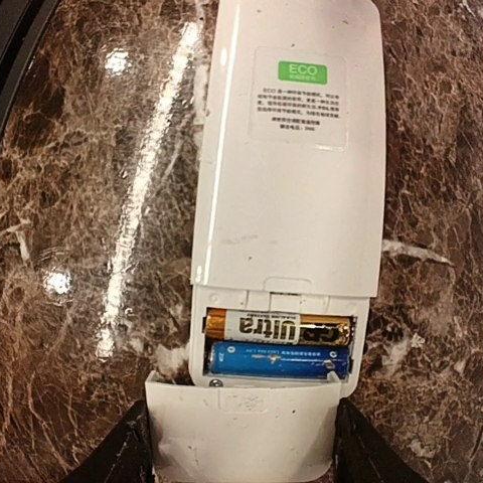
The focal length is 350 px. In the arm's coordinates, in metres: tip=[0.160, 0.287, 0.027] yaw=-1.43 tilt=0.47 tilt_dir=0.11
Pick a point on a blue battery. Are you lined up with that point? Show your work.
Blue battery: pixel (231, 357)
Where the gripper would land: (242, 417)
Gap right in the image ≈ -0.002 m
Gap up in the image ≈ 0.019 m
Image right, in the arm's axes = (cos(yaw), sin(yaw)) = (cos(-1.43), sin(-1.43)) = (0.140, -0.990)
Image up, in the arm's axes = (-sin(yaw), cos(yaw)) = (0.990, 0.140)
Move = gap right * image right + gap up * image up = -0.002 * (0.140, -0.990) + 0.019 * (0.990, 0.140) = (0.019, 0.005) m
Goal = tip + move = (0.160, 0.287) + (0.019, 0.005) = (0.179, 0.292) m
Distance to move = sqrt(0.019^2 + 0.005^2) = 0.01965 m
Lined up (within 0.02 m)? 0.01965 < 0.02, so yes
